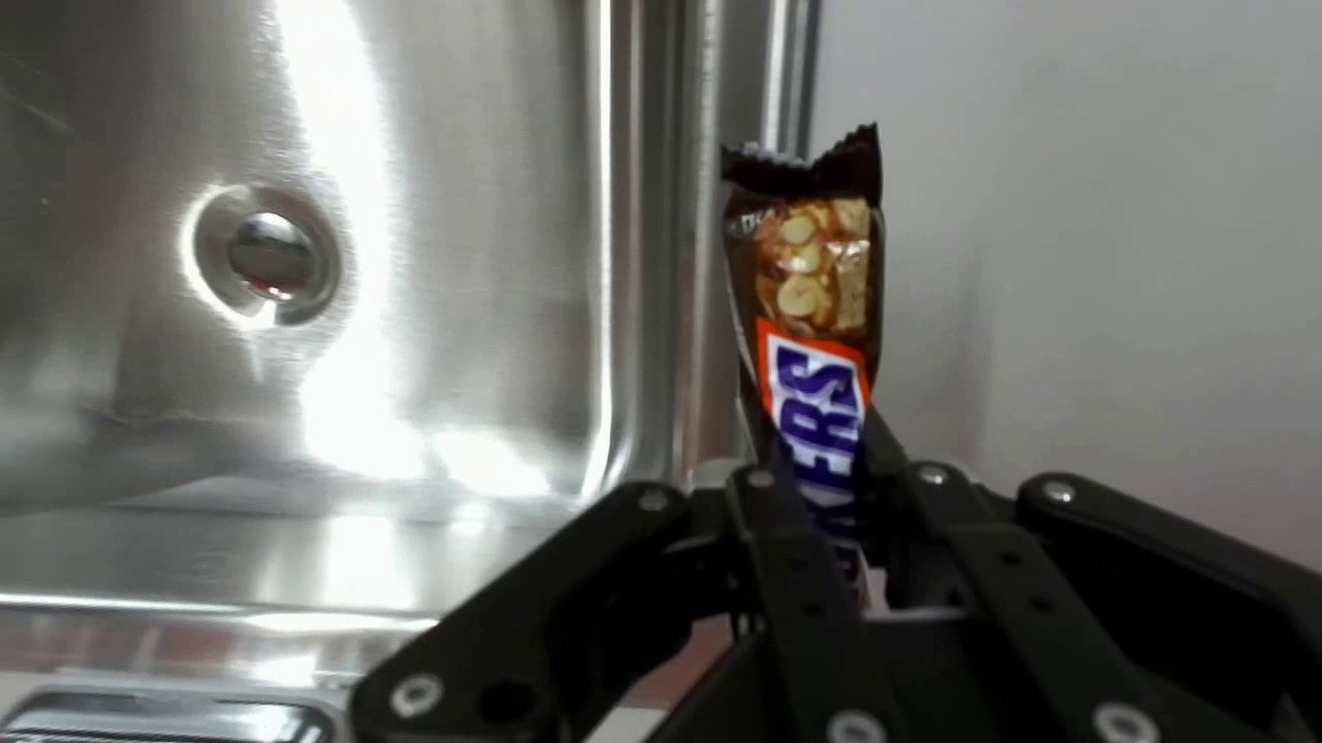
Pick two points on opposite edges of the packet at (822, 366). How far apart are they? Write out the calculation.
True span ≈ 2.6 cm
Edges: (743, 371), (877, 364)
Span in the image = √((877 − 743)² + (371 − 364)²) = 134 px
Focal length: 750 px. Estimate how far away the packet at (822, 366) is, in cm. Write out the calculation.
Distance from the camera = focal length × true span ÷ span in the image = 750 × 2.6 ÷ 134 = 14.6 cm
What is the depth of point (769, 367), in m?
0.147
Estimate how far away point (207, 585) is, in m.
0.350
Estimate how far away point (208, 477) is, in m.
0.388
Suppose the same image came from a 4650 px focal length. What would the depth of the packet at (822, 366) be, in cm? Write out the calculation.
Distance from the camera = focal length × true span ÷ span in the image = 4650 × 2.6 ÷ 134 = 90.2 cm
